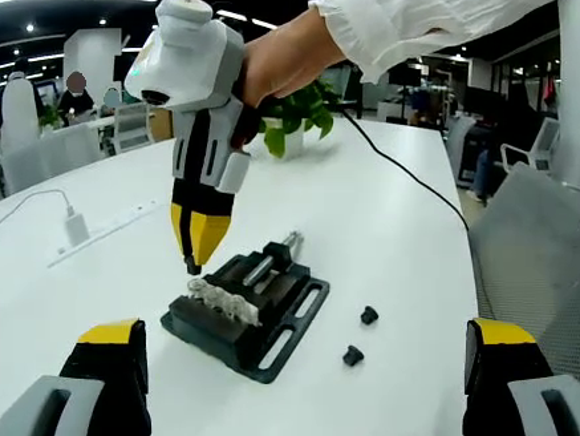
[request] Tell me the distance from the camera to the spot at pixel (308,394). Answer in m.
[reply] 0.204 m
[request] What's the straight distance from the spot at pixel (185,362) over to the spot at pixel (291,212)? Answer in m.
[reply] 0.347 m
[request] Say the depth of the spot at pixel (108,184). Answer in m.
[reply] 0.676 m
